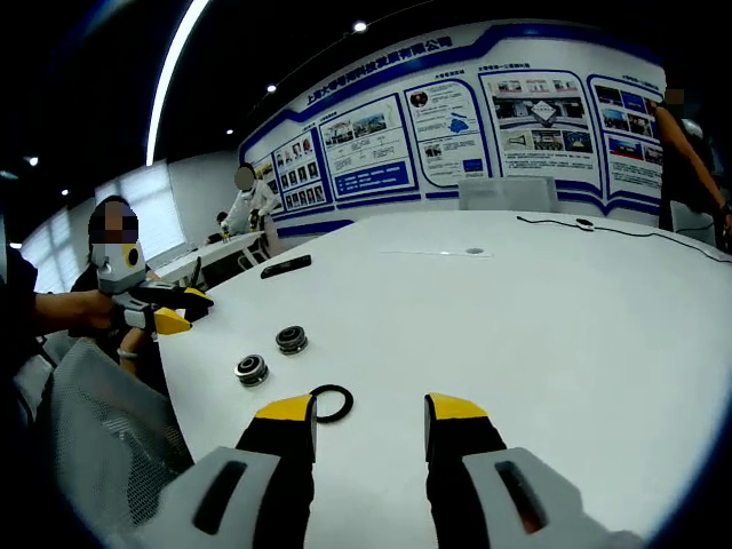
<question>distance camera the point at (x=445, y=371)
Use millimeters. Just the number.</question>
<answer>221</answer>
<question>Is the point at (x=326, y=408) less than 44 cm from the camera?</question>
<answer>yes</answer>
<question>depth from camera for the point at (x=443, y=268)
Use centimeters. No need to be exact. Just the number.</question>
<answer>46</answer>
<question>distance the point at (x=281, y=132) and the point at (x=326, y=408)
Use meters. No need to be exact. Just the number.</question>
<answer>3.87</answer>
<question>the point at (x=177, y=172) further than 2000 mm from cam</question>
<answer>yes</answer>
